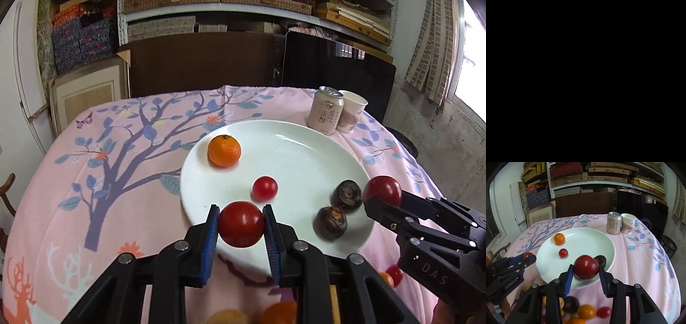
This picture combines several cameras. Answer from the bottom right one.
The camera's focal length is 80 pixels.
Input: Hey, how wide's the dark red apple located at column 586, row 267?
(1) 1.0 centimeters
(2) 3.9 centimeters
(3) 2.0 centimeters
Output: (2)
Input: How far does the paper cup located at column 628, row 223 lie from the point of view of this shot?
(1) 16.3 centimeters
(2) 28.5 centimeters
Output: (2)
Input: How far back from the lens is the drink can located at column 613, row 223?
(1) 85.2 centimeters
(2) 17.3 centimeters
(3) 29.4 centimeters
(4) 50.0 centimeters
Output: (3)
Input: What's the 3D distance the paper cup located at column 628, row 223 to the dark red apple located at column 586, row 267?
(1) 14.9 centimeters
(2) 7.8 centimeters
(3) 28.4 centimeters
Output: (3)
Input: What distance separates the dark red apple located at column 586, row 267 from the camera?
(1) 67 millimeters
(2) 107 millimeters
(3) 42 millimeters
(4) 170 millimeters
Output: (2)
